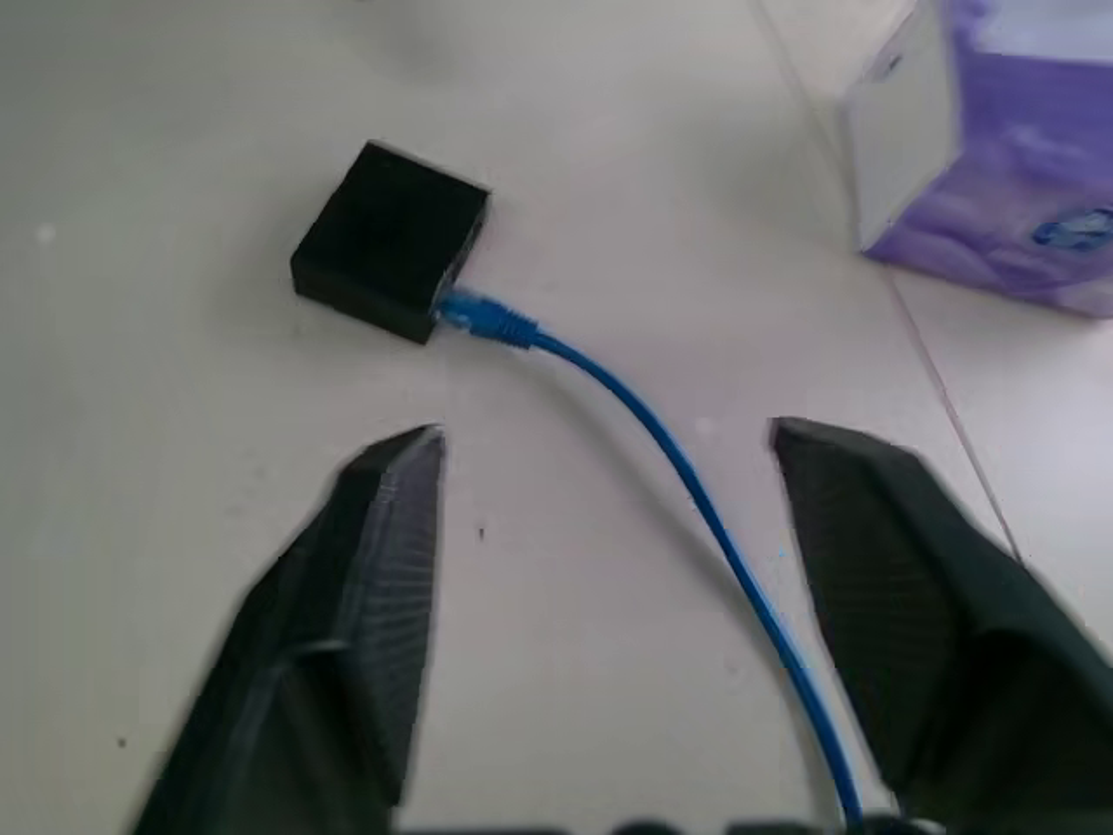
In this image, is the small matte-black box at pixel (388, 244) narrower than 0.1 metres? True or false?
true
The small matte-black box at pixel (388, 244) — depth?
Its depth is about 214 millimetres.
